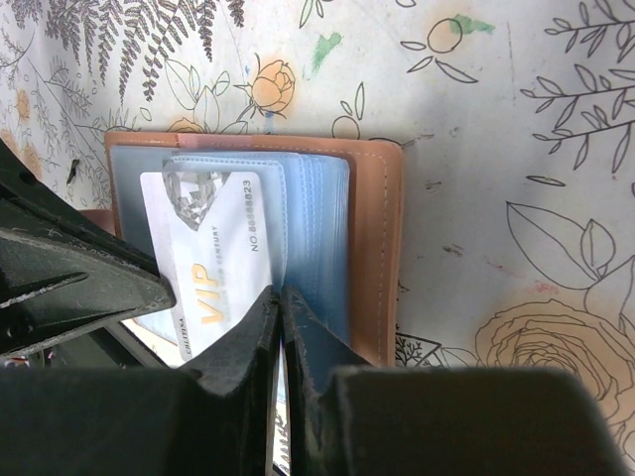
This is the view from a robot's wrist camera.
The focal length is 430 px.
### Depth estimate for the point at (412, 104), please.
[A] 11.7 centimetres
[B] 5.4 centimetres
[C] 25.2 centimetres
A

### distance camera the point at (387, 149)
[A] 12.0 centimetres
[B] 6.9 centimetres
A

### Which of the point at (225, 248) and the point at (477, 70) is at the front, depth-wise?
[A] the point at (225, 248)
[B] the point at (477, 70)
B

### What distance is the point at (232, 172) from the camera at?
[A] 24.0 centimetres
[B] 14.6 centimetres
B

